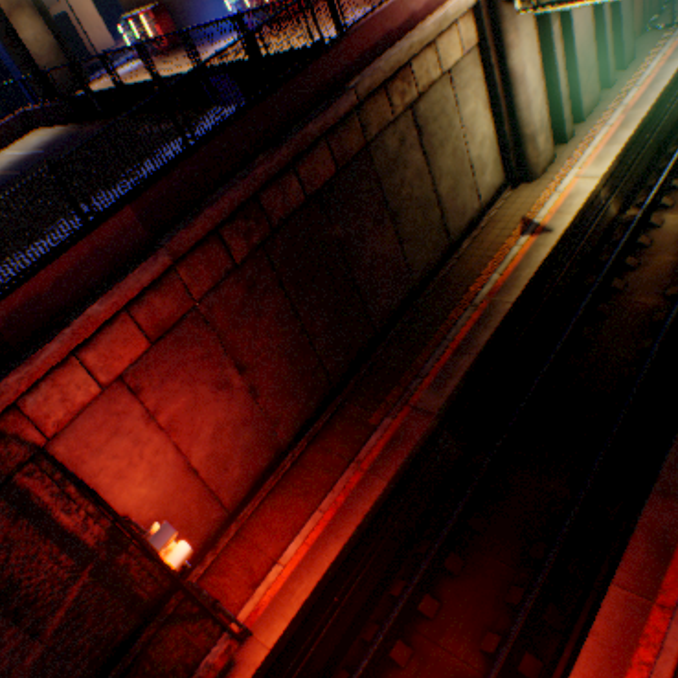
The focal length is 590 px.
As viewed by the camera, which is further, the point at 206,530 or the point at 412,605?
the point at 206,530

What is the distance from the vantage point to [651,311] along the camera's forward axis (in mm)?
15562

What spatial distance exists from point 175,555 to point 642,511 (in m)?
8.00

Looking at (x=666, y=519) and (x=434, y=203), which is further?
(x=434, y=203)

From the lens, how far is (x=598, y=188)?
18.6 m

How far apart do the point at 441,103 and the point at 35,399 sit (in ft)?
42.0

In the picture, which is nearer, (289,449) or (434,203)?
(289,449)

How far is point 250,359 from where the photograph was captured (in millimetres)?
12819

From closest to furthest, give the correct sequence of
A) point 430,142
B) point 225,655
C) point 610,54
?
1. point 225,655
2. point 430,142
3. point 610,54

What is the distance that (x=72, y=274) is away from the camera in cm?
961

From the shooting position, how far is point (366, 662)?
440 inches

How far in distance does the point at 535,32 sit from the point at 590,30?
4.15 meters

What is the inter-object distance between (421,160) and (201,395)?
8.87 m

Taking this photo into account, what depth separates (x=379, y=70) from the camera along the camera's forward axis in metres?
13.8

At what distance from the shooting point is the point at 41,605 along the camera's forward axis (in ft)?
33.6

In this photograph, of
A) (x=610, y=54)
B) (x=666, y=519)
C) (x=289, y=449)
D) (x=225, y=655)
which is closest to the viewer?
(x=666, y=519)

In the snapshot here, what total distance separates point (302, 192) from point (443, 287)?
5949mm

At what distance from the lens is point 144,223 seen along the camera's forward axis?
10.4 m

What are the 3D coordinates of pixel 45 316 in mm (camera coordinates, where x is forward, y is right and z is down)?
(9412, -4889, -364)

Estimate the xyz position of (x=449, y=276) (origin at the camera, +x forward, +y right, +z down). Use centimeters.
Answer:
(1741, 317, -184)

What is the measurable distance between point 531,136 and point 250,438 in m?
13.0

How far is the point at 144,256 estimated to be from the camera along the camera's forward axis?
1038 cm

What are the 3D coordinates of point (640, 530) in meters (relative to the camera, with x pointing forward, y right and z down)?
(10.46, 5.06, 3.22)
